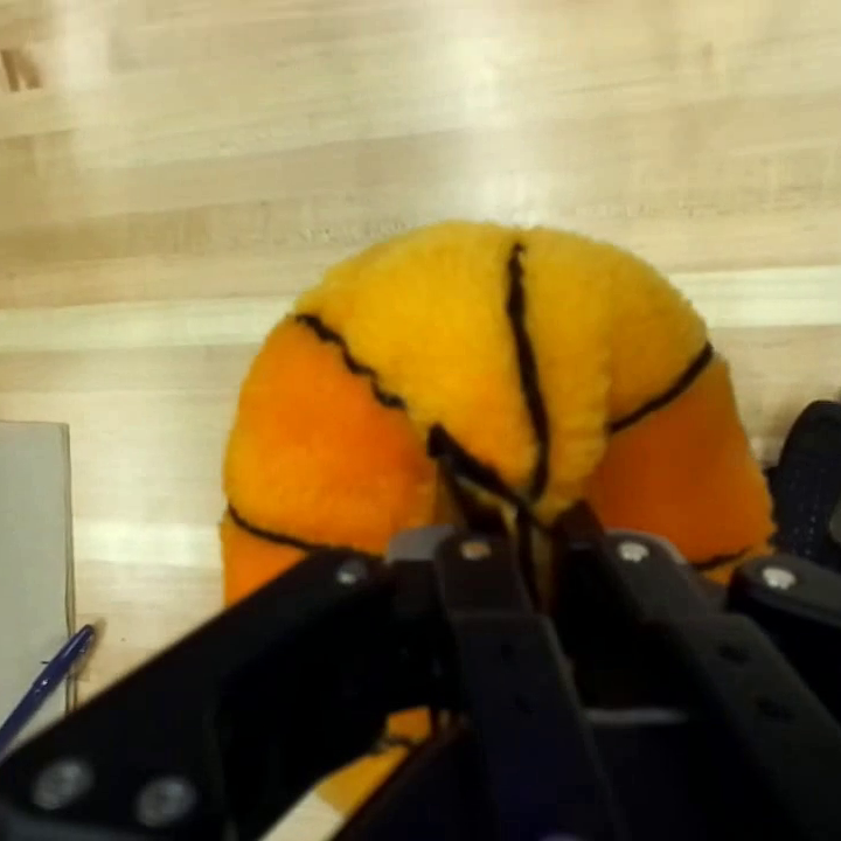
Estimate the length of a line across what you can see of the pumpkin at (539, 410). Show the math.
Actual size: about 10.4 cm
Opposite edges: (235, 416), (737, 407)
Apparent size = sqrt((737 - 235)^2 + (416 - 407)^2) = 502 px
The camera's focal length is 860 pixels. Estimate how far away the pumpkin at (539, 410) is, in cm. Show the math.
Distance from the camera = focal length * actual size / apparent size = 860 * 10.4 / 502 = 17.8 cm
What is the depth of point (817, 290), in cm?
38.7
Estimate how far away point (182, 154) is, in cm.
49.0
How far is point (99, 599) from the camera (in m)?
0.531
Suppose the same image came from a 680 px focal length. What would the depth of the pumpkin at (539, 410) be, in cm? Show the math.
Distance from the camera = focal length * actual size / apparent size = 680 * 10.4 / 502 = 14.1 cm
